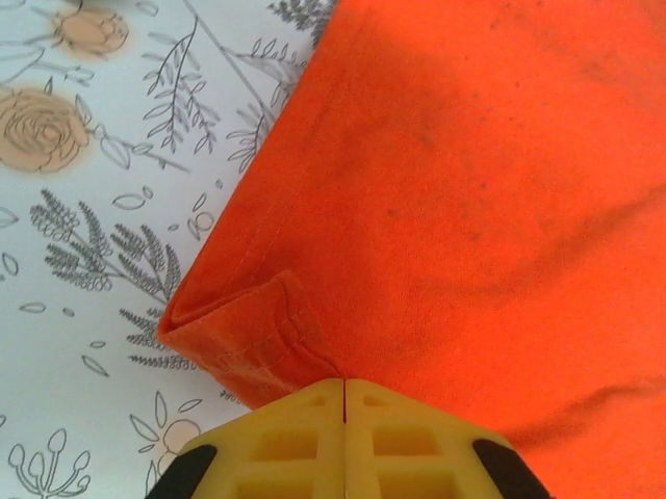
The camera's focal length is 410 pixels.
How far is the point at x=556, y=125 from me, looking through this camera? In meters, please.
0.192
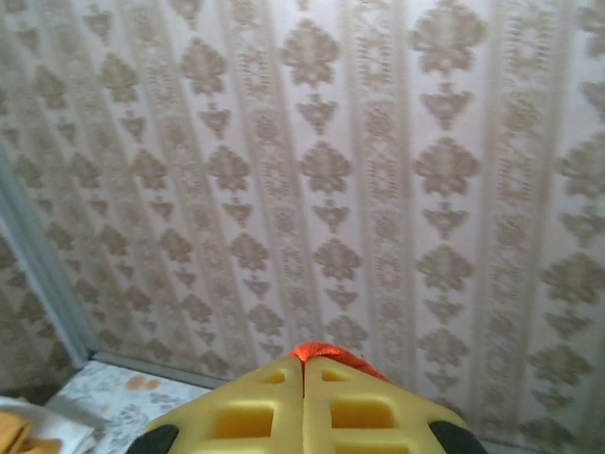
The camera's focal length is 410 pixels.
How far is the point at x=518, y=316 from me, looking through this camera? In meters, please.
0.507
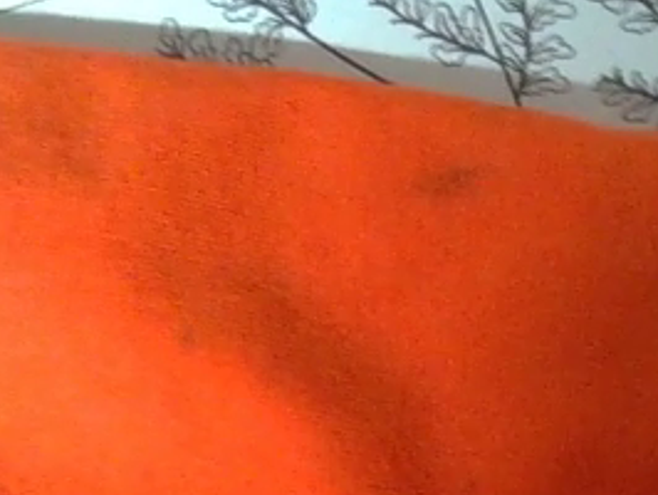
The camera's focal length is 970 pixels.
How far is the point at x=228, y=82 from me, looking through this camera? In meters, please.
0.118
